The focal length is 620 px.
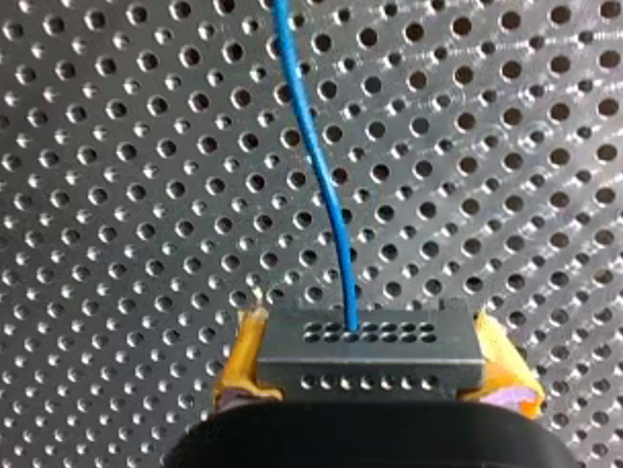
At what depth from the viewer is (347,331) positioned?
11.6 cm

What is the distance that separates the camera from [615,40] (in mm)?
250

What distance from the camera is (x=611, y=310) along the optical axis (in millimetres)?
289

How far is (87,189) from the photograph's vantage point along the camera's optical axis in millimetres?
315

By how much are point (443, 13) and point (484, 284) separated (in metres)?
0.126

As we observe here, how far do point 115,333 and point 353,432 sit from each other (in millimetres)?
285

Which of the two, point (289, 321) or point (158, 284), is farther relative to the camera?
point (158, 284)

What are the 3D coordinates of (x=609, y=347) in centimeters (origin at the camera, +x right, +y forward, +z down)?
(14.8, 29.6, 5.6)

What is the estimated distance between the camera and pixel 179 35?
0.924ft

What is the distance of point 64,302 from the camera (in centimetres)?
33.9

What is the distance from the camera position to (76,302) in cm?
33.8

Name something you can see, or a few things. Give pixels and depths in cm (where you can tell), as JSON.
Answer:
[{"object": "connector", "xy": [369, 343], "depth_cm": 11.2}, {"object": "blue cable", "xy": [326, 177]}]

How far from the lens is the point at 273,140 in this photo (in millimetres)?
290

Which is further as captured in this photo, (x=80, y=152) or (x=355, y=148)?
(x=80, y=152)

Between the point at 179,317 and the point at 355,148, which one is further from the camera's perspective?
the point at 179,317

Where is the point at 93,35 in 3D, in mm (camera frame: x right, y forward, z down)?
(-97, 288, -88)

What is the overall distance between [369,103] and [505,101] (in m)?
0.059

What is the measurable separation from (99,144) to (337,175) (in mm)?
114
